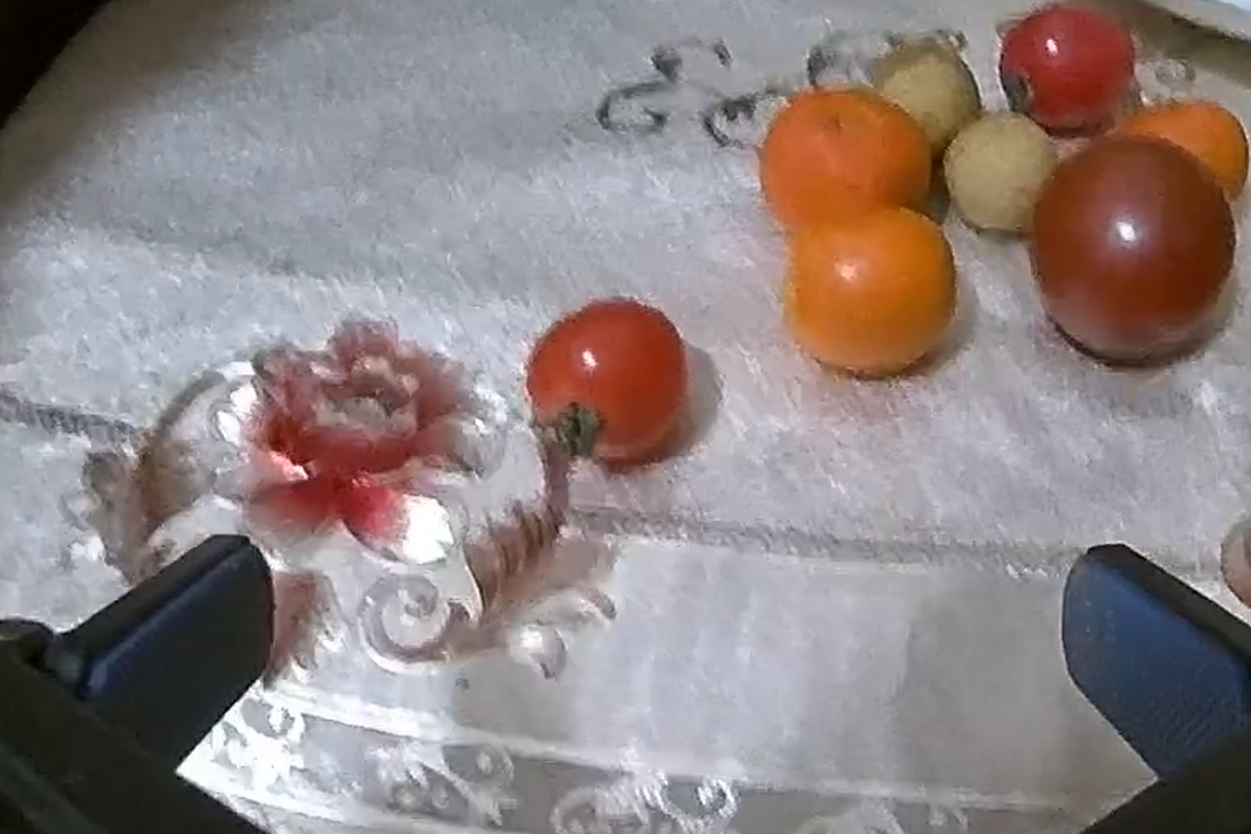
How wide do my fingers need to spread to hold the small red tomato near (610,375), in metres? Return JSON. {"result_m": 0.027}
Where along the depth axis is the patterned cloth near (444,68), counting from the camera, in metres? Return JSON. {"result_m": 0.298}
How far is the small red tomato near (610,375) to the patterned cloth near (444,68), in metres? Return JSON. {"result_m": 0.121}
